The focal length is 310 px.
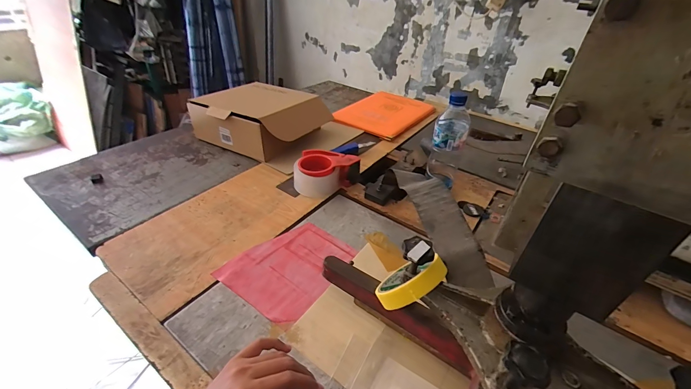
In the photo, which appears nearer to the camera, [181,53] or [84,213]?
[84,213]

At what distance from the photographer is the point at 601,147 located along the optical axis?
179mm

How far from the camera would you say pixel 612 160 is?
7.06 inches

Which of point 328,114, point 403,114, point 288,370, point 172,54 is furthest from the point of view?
point 172,54

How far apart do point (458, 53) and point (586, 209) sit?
5.195ft

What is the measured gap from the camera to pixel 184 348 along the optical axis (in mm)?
405

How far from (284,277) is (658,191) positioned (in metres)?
0.449

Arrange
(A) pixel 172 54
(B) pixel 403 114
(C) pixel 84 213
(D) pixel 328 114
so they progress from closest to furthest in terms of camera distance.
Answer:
1. (C) pixel 84 213
2. (D) pixel 328 114
3. (B) pixel 403 114
4. (A) pixel 172 54

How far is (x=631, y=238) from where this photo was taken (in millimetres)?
200

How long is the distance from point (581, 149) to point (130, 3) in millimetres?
2543

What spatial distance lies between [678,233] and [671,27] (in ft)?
0.392

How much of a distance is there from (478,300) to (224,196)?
54.3 cm

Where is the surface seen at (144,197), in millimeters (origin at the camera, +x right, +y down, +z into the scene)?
(-433, 6, 665)

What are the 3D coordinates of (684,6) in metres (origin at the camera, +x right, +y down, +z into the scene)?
(0.153, -0.084, 0.139)

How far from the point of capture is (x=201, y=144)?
34.03 inches

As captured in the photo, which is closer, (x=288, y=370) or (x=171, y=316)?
(x=288, y=370)

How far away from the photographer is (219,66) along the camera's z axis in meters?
2.121

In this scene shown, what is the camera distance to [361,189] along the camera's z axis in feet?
2.363

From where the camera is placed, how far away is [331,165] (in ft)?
2.244

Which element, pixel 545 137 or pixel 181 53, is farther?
pixel 181 53

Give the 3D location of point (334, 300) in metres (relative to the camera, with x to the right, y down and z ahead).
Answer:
(-0.017, 0.162, 0.473)

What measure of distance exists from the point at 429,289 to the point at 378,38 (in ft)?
5.849

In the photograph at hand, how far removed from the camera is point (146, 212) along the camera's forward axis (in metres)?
0.619
